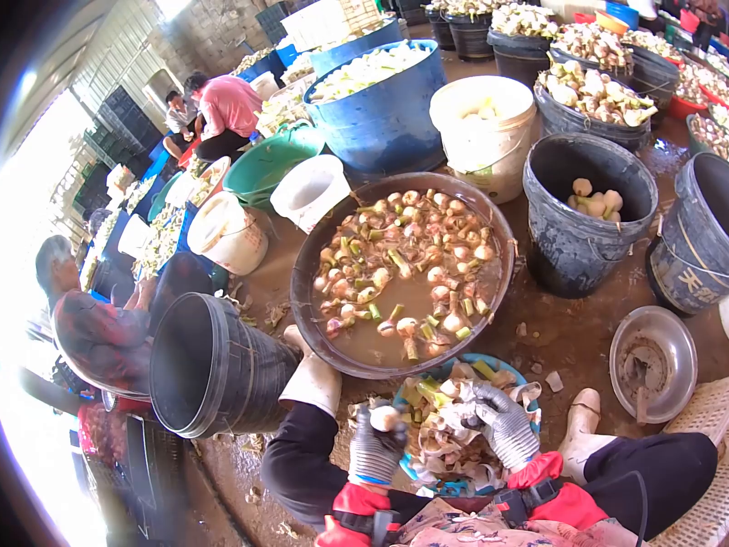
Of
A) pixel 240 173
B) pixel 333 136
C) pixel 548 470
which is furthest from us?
pixel 240 173

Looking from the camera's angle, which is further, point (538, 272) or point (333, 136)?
point (333, 136)

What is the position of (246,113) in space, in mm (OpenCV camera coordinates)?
(-842, -1056, 1567)

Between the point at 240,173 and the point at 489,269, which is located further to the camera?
the point at 240,173

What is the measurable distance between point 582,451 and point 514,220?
99.0 cm

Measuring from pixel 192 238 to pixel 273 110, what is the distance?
0.867 metres

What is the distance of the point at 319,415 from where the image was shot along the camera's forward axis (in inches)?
23.10

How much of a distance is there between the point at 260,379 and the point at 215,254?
66.9 cm

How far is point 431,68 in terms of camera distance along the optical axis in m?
0.748

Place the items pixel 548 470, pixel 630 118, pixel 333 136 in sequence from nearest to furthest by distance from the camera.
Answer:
pixel 548 470 → pixel 630 118 → pixel 333 136

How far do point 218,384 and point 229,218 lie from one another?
0.720 meters

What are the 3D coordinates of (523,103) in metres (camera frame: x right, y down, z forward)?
(0.510, -0.596, 0.725)

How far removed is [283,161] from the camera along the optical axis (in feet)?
4.773

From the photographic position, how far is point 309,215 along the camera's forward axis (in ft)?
2.944

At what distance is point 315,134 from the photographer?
1388mm

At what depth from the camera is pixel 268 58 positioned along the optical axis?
8.032ft

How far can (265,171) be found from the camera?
1.435 metres

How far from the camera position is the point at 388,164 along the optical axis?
41.52 inches

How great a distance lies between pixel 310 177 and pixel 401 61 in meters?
0.611

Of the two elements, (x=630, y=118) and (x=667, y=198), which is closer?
(x=630, y=118)

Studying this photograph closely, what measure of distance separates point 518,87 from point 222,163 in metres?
1.799

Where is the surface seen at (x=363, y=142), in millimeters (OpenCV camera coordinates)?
(-16, -462, 925)

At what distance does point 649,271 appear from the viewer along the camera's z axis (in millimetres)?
539
